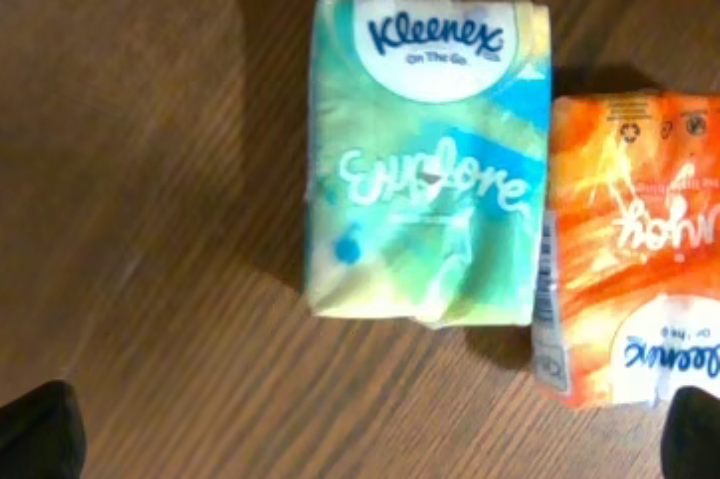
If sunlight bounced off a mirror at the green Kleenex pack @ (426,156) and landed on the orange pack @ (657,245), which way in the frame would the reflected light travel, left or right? right
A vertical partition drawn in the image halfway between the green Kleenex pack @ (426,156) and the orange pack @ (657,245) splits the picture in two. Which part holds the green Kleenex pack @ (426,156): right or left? left
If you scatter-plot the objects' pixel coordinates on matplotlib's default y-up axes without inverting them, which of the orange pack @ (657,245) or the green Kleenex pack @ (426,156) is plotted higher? the orange pack
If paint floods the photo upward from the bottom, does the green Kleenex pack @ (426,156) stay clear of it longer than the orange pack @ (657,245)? yes
